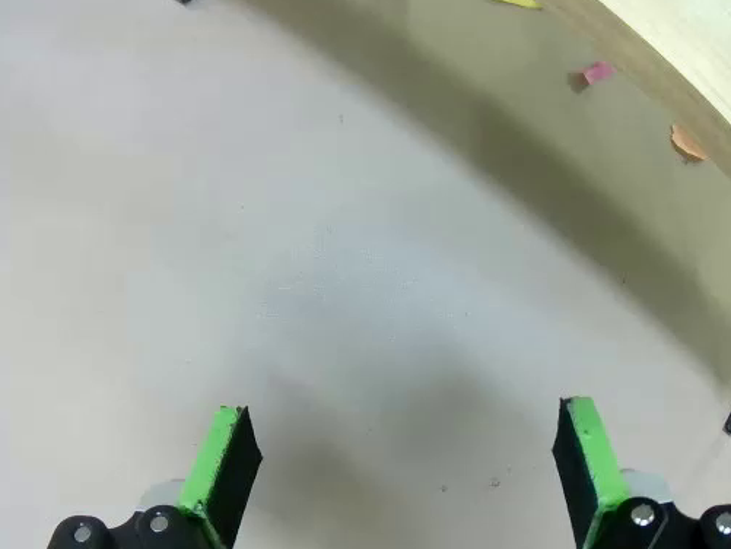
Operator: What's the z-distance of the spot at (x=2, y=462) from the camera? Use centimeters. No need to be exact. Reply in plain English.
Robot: That's 22 cm.
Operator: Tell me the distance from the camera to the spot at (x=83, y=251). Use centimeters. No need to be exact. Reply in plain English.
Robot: Maybe 23 cm.
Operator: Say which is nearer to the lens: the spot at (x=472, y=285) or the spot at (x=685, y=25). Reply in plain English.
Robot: Looks like the spot at (x=685, y=25).
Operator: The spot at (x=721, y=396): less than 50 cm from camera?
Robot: yes
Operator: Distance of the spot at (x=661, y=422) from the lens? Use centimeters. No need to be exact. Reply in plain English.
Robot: Around 24 cm.
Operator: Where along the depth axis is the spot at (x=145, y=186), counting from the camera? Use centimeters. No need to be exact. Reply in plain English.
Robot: I'd estimate 24 cm.
